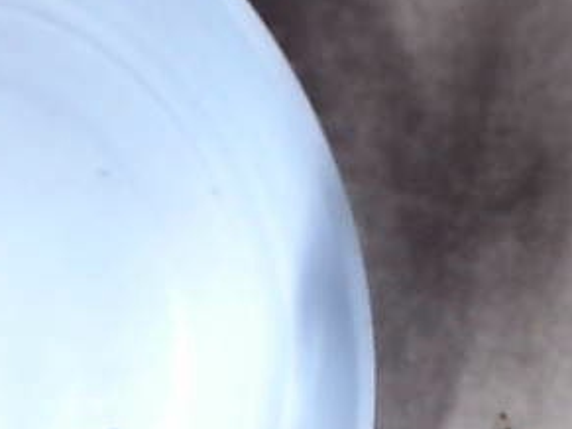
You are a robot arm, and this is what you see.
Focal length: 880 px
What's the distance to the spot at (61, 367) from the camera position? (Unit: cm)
18 centimetres
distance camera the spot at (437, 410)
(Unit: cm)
16 centimetres
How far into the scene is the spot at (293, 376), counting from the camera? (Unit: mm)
165 millimetres
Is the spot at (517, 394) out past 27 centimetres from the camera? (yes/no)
no
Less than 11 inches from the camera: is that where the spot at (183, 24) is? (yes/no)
yes
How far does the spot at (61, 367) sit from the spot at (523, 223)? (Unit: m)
0.10 metres
